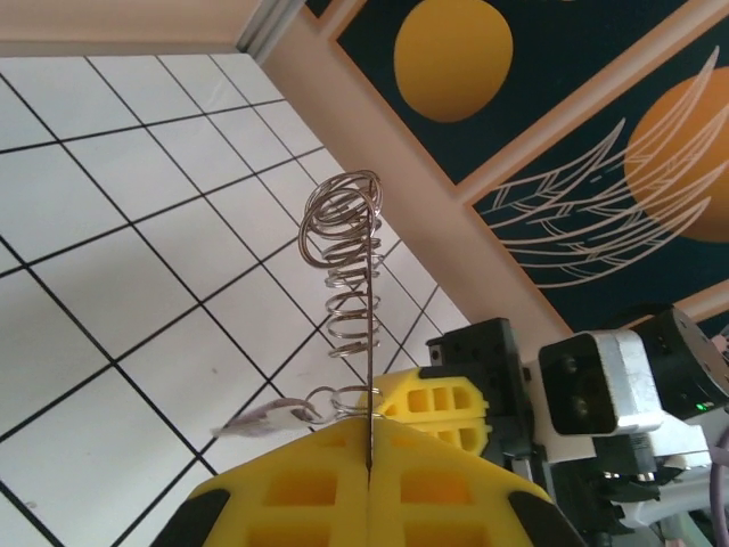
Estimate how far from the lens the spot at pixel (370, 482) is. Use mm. ~67 millimeters
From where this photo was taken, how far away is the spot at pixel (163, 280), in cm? ~42.0 centimeters
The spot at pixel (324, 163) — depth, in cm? ~72.4 centimeters
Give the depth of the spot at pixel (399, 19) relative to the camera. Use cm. ~68.4 centimeters
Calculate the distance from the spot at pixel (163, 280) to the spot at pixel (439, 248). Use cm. ~50.4 centimeters
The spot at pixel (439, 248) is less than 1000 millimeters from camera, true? yes
